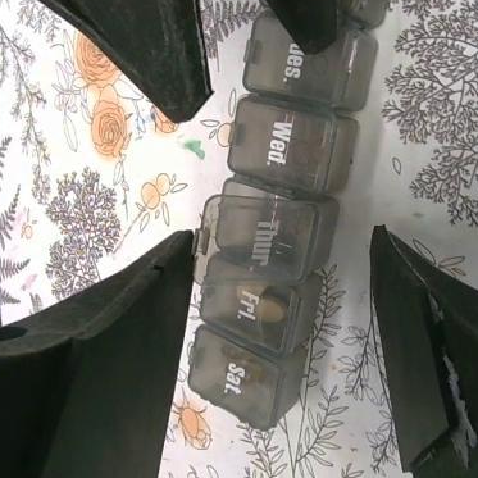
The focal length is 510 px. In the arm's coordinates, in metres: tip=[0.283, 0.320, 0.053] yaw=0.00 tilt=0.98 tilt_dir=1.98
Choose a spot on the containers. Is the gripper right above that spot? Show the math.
Containers: pixel (290, 141)
Spot straight below the gripper: (302, 239)
Error right in the image ≈ -0.005 m
Error up in the image ≈ 0.031 m
Image right, in the arm's axes = (cos(yaw), sin(yaw)) = (cos(0.00), sin(0.00)) = (1.000, 0.000)
Image up, in the arm's axes = (-sin(yaw), cos(yaw)) = (0.000, 1.000)
Move = error right × image right + error up × image up = -0.005 × (1.000, 0.000) + 0.031 × (0.000, 1.000) = (-0.005, 0.031) m
Target = tip + move = (0.283, 0.320) + (-0.005, 0.031) = (0.278, 0.351) m
Distance to move = √((-0.005)² + 0.031²) = 0.031 m
Lined up (within 0.02 m)? 0.031 ≥ 0.02, so no
